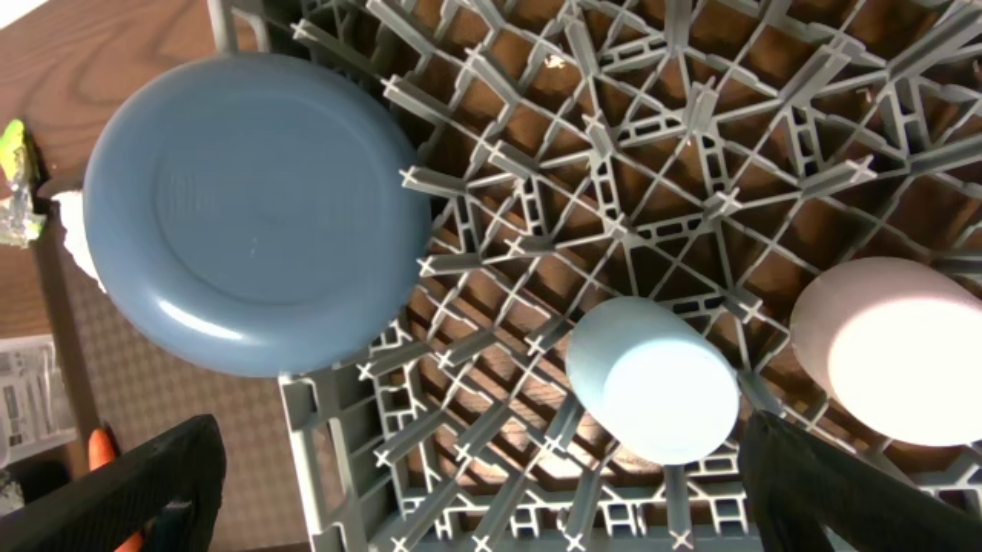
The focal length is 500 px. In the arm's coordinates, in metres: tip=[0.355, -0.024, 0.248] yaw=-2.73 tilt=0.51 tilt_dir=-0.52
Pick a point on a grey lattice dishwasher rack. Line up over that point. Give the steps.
Grey lattice dishwasher rack: pixel (850, 147)
Spot straight below the gripper: (592, 336)
Gap right in the image ≈ 0.134 m
Gap up in the image ≈ 0.102 m
Image right, in the arm's axes = (cos(yaw), sin(yaw)) = (cos(-2.73), sin(-2.73)) = (-0.916, -0.400)
Image up, in the arm's axes = (-sin(yaw), cos(yaw)) = (0.400, -0.916)
Move = gap right · image right + gap up · image up = 0.134 · (-0.916, -0.400) + 0.102 · (0.400, -0.916) = (-0.082, -0.147) m
Target = tip + move = (0.355, -0.024) + (-0.082, -0.147) = (0.273, -0.171) m
Distance to move = √((-0.082)² + (-0.147)²) = 0.168 m
Lined up already (within 0.02 m)? 0.168 ≥ 0.02, so no
